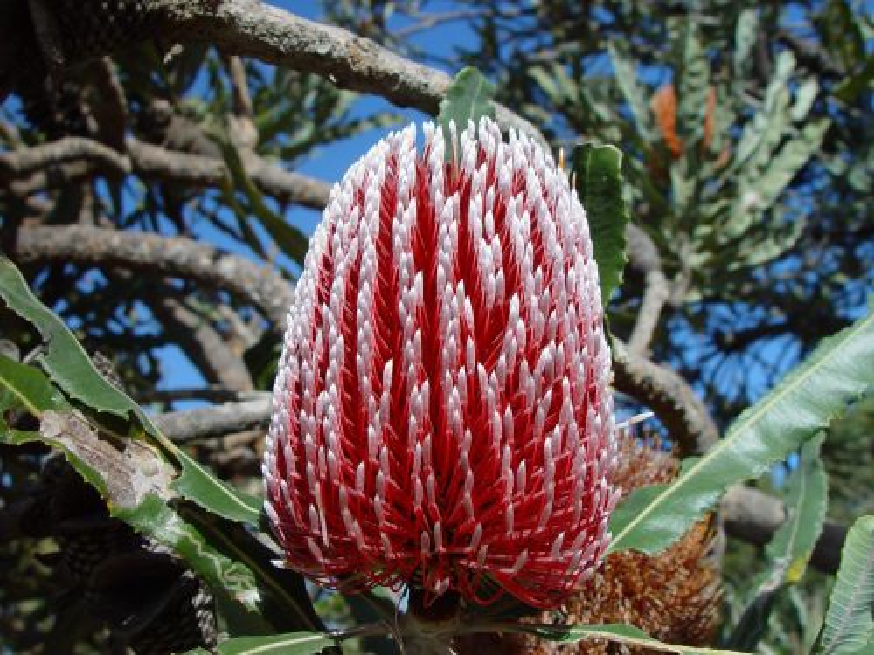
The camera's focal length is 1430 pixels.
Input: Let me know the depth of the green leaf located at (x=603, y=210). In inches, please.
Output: approximately 13.3 inches
